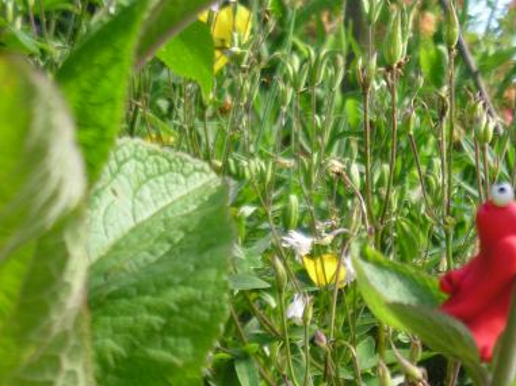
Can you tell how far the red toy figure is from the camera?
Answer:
42.0 centimeters
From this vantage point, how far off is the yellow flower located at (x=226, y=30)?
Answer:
94.7 centimeters
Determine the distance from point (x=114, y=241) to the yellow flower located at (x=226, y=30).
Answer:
57.4 centimeters
